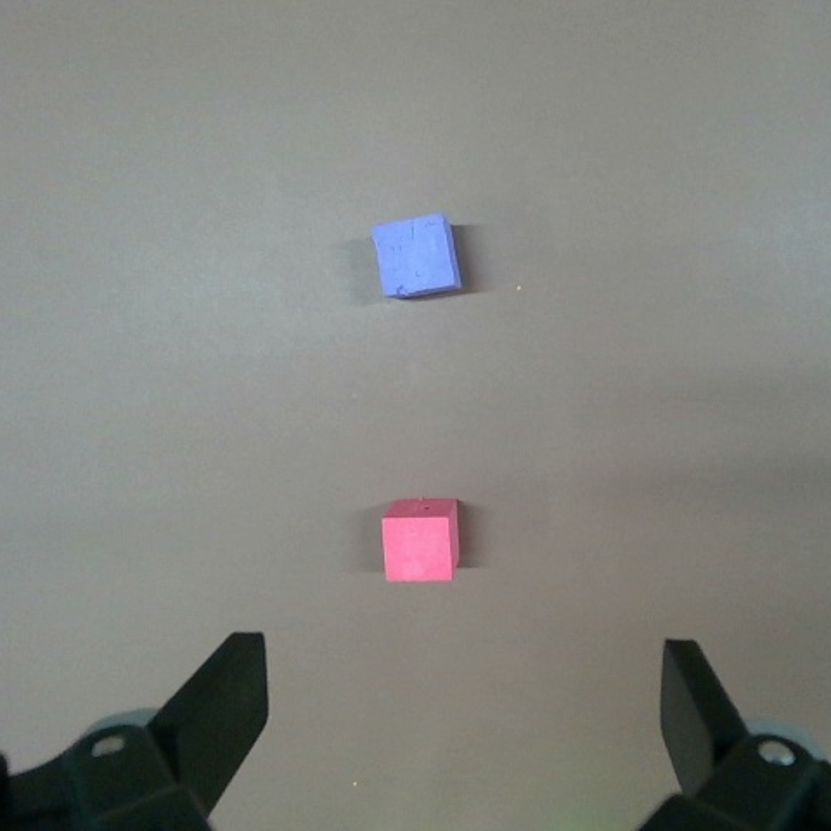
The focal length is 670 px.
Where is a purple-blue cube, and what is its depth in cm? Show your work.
Pixel: (416, 257)
Endpoints: (378, 263), (455, 250)
Size in the image = sqrt((455 - 378)^2 + (263 - 250)^2) = 78 px
Actual size: about 6.5 cm
Depth = focal length * actual size / size in the image = 670 * 6.5 / 78 = 55.8 cm
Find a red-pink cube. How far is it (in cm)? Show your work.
Pixel: (419, 539)
Endpoints: (420, 499), (420, 580)
Size in the image = 580 - 499 = 81 px
Actual size: about 7.4 cm
Depth = focal length * actual size / size in the image = 670 * 7.4 / 81 = 61.2 cm
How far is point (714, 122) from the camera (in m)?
0.586
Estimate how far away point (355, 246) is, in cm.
61.3
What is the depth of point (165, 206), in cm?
61.3
